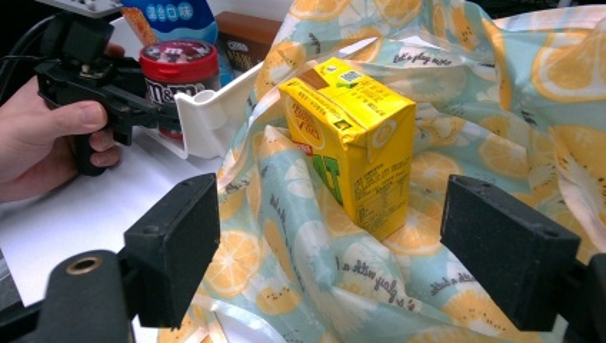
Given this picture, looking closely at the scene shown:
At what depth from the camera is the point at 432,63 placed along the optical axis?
0.191 metres

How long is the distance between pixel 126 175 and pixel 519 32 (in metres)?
0.329

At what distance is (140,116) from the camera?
0.252m

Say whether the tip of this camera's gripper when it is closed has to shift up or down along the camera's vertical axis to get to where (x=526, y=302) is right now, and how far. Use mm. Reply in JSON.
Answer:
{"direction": "down", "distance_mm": 20}

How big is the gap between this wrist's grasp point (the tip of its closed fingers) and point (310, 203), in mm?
15

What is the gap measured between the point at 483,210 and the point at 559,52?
66mm

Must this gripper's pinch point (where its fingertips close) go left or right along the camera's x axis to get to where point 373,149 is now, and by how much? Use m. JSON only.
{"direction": "right", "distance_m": 0.025}

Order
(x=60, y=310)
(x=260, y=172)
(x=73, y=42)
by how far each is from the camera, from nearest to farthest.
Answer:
1. (x=60, y=310)
2. (x=260, y=172)
3. (x=73, y=42)

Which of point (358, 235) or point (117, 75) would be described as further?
point (117, 75)

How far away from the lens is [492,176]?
229mm

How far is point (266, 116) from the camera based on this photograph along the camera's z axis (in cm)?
19.6

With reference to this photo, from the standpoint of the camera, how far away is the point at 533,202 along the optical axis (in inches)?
8.07

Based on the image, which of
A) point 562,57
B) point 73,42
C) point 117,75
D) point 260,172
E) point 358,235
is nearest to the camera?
point 562,57

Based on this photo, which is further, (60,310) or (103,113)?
(103,113)

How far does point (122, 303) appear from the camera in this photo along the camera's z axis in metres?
0.050

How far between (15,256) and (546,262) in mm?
359

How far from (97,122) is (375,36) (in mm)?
219

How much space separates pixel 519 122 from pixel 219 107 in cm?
19.6

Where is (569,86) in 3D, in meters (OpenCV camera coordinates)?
(0.082, -0.026, 0.095)

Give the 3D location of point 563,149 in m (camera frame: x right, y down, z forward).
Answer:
(0.090, -0.008, 0.106)

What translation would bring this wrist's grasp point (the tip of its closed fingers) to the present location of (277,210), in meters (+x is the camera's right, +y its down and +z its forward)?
(-0.020, 0.009, 0.029)

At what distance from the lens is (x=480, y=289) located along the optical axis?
178 millimetres

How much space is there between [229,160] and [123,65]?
0.180 m

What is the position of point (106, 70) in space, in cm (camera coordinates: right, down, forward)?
(-16.9, -8.8, 26.6)

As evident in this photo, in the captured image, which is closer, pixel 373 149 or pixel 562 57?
pixel 562 57

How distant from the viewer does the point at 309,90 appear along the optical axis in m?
0.160

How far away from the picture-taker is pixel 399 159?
0.531 ft
